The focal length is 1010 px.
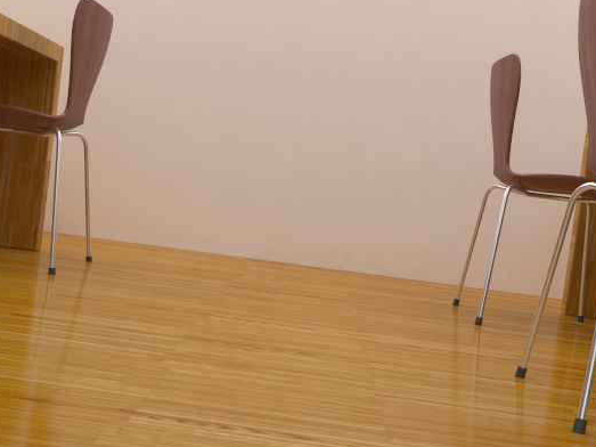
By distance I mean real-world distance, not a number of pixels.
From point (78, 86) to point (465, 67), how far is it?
1607 mm

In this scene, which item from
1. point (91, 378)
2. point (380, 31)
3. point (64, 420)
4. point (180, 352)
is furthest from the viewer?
point (380, 31)

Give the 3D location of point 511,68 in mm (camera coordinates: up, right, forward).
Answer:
(391, 539, 2592)

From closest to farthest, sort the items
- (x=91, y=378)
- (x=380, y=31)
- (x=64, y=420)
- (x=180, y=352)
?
(x=64, y=420)
(x=91, y=378)
(x=180, y=352)
(x=380, y=31)

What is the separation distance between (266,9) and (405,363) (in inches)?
83.0

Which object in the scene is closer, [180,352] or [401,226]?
[180,352]

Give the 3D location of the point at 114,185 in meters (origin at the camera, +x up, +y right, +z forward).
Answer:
(0.14, -0.68, 3.69)

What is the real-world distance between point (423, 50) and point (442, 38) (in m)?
0.08

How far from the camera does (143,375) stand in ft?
4.69

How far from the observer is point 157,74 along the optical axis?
3671mm

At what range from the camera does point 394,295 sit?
3014mm

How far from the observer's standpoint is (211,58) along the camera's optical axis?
3667 millimetres

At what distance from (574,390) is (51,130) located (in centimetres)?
143

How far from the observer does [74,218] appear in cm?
370

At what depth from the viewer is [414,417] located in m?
1.40

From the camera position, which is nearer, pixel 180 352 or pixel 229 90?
pixel 180 352

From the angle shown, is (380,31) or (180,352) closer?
(180,352)

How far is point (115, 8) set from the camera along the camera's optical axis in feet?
12.0

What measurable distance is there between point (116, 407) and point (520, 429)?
566 millimetres

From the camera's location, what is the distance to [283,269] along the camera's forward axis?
3.40 meters

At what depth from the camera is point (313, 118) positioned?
367 cm

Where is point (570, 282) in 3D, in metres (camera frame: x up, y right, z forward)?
(-0.18, 0.82, 3.10)

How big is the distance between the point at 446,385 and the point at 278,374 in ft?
0.95
